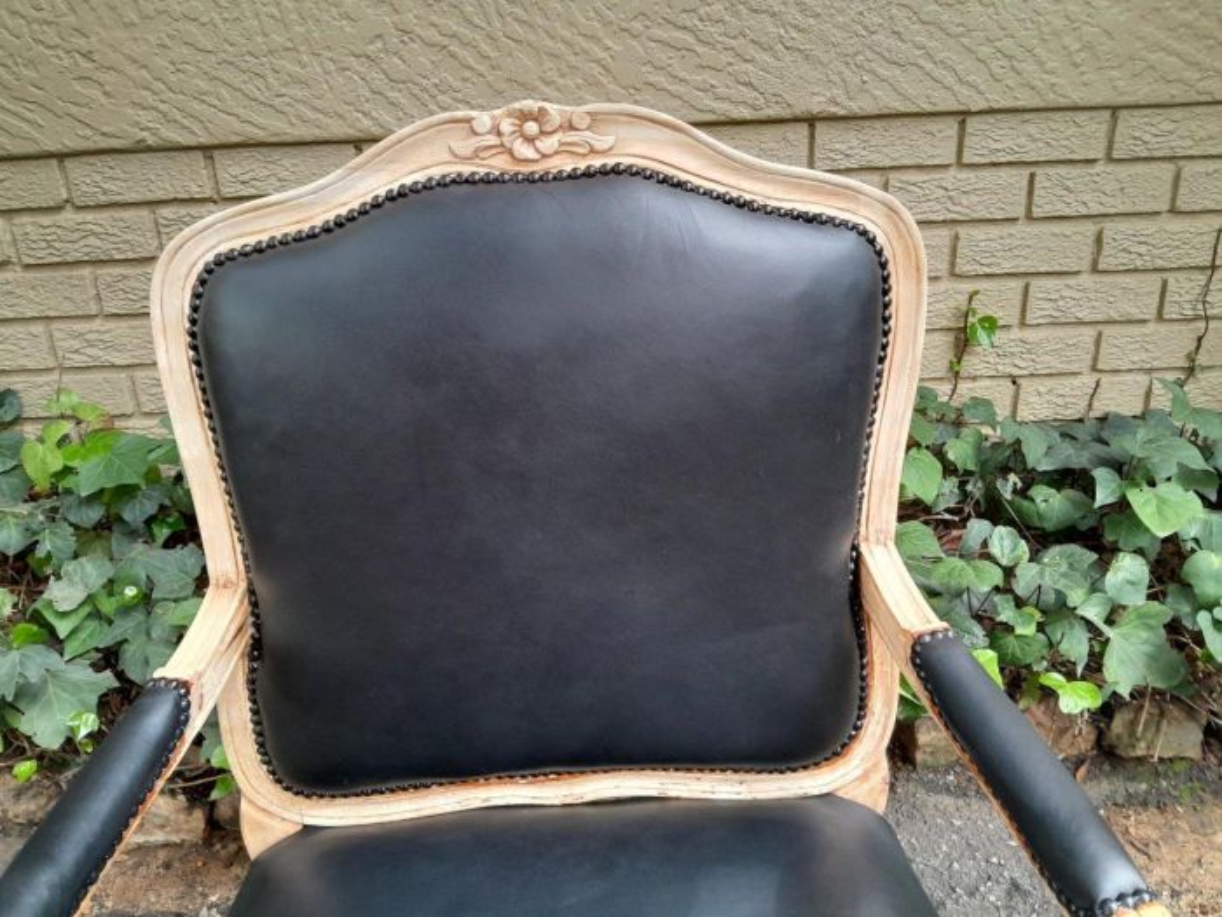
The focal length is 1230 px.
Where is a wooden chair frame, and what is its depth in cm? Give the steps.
Location: (536, 151)
Edges: (208, 563), (920, 311)
Apparent size = √((920 − 208)² + (563 − 311)²) = 755 px
Actual size ≈ 58.5 cm
Depth = focal length × actual size / apparent size = 1230 × 58.5 / 755 = 95.3 cm
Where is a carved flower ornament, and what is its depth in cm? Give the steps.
Location: (531, 133)
Edges: (451, 144), (613, 137)
Apparent size = √((613 − 451)² + (144 − 137)²) = 162 px
Actual size ≈ 12.5 cm
Depth = focal length × actual size / apparent size = 1230 × 12.5 / 162 = 94.9 cm
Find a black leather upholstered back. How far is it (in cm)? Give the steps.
Location: (545, 479)
Edges: (236, 500), (859, 458)
Apparent size = √((859 − 236)² + (500 − 458)²) = 624 px
Actual size ≈ 48.5 cm
Depth = focal length × actual size / apparent size = 1230 × 48.5 / 624 = 95.6 cm
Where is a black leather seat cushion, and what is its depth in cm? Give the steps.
Location: (597, 865)
Edges: (252, 870), (906, 860)
Apparent size = √((906 − 252)² + (870 − 860)²) = 654 px
Actual size ≈ 49.8 cm
Depth = focal length × actual size / apparent size = 1230 × 49.8 / 654 = 93.7 cm
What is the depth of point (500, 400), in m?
0.949
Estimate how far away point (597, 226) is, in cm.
94.5
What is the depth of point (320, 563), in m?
0.958
